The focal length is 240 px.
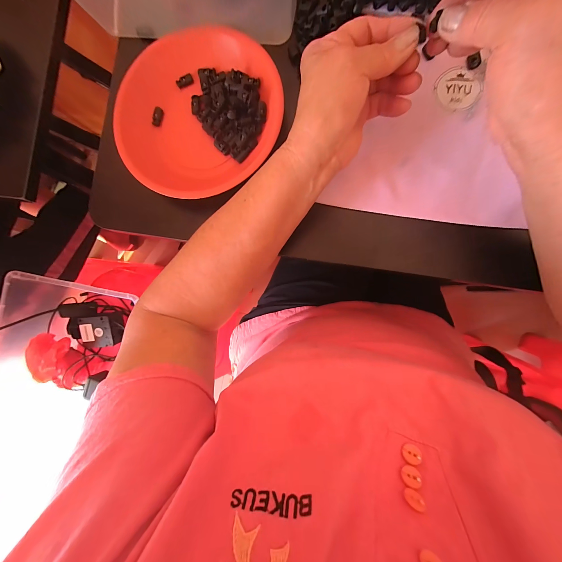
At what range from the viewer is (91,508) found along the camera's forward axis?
0.408 feet

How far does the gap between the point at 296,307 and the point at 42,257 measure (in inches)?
38.10

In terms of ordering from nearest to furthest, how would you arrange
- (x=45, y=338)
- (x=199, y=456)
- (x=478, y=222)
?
(x=199, y=456) → (x=478, y=222) → (x=45, y=338)

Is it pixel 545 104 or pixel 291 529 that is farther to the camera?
pixel 545 104

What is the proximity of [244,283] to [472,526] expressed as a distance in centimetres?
22.8

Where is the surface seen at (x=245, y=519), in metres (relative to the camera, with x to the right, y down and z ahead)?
(-0.018, 0.124, 0.127)

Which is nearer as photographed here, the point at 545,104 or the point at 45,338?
the point at 545,104

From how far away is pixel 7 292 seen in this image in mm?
496

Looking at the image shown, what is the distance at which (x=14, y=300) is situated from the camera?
515 mm

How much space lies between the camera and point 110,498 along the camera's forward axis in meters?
0.127

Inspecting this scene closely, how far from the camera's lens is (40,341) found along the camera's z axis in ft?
1.697

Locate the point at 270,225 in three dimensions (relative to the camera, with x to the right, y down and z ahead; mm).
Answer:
(-10, -51, 222)

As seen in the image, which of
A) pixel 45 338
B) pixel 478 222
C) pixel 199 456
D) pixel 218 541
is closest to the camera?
pixel 218 541

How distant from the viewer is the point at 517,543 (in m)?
0.123

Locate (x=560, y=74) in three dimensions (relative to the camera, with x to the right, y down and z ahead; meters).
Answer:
(0.158, -0.117, 0.138)

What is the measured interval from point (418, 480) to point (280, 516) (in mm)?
92

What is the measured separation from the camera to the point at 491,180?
25.1 cm

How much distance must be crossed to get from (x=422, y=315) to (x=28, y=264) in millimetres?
1137

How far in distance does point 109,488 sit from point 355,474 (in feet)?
0.460

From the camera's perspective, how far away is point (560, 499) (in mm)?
139

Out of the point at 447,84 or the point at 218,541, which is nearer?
the point at 218,541

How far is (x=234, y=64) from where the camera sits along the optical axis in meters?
0.283

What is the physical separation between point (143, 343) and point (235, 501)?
150 millimetres
